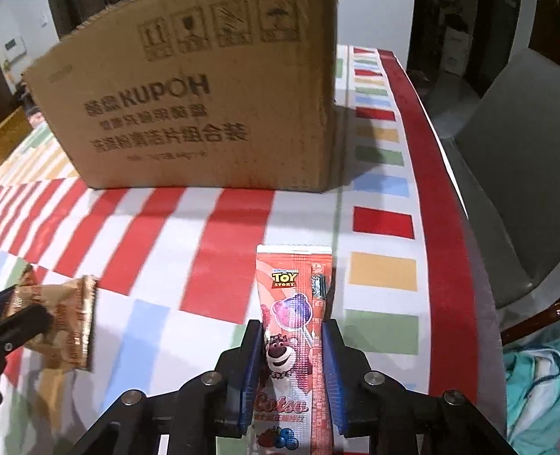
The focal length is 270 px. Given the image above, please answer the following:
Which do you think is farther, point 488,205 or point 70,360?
point 488,205

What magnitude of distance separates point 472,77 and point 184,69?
341.5 cm

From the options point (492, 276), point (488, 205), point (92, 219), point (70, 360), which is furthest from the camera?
point (488, 205)

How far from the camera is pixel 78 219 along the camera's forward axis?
0.676 feet

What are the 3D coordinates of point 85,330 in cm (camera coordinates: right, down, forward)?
(-13.2, 6.5, 13.7)

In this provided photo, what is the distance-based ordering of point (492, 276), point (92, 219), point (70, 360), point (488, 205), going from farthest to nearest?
point (488, 205)
point (492, 276)
point (92, 219)
point (70, 360)

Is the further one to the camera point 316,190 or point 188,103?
point 316,190

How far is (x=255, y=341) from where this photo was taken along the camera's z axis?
97mm

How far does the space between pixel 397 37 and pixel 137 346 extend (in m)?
1.389

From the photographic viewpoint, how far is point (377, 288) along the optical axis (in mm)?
140

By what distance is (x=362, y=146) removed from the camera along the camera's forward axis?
0.221 metres

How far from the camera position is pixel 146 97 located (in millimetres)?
136

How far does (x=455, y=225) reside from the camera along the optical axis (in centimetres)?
16.1

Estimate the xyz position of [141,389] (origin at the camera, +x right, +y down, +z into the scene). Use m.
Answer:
(-0.078, 0.086, 0.115)

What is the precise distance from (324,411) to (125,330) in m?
0.123

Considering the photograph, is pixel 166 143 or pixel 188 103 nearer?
pixel 188 103

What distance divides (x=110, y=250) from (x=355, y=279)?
17.6 centimetres

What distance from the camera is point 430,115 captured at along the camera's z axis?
5.433 feet

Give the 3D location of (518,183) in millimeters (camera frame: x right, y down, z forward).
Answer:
(480, -106, 386)

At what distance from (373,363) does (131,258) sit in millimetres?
167

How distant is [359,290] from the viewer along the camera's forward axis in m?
0.141

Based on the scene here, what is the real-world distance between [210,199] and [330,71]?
122 millimetres

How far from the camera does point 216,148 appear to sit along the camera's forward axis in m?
0.167
